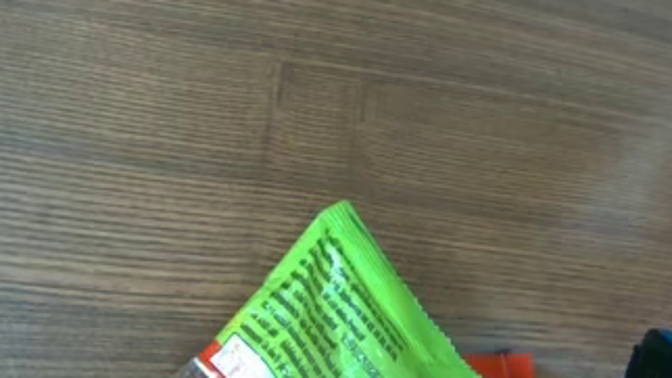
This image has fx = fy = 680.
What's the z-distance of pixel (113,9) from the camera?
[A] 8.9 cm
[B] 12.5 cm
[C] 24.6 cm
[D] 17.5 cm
C
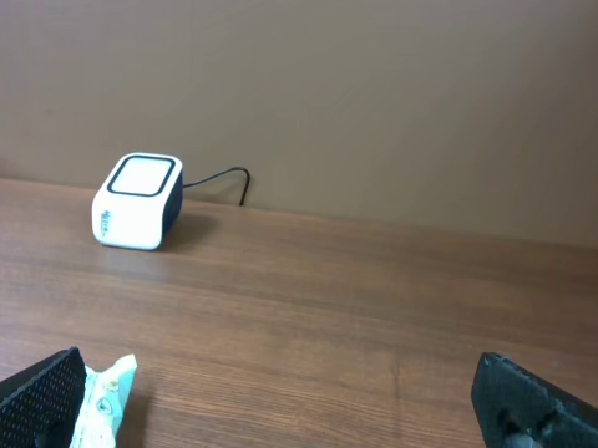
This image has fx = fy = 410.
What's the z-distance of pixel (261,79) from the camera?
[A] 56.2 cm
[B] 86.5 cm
A
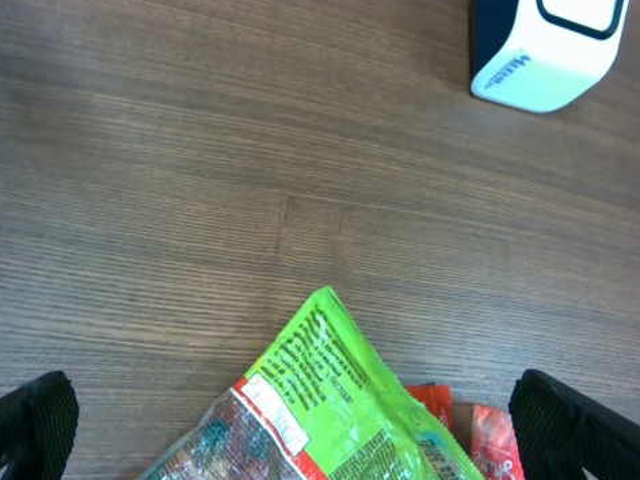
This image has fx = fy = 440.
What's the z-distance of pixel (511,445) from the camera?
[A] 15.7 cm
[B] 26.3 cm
B
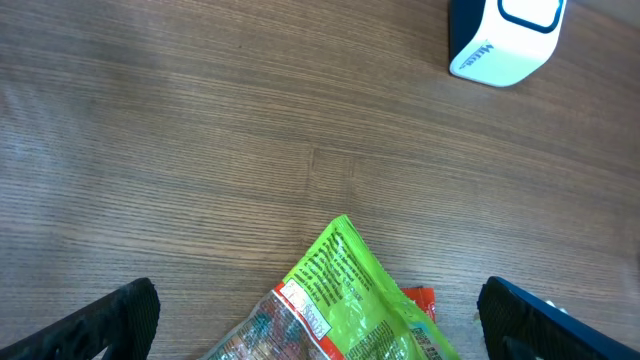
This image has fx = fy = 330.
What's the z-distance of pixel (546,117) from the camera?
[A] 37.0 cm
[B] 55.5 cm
A
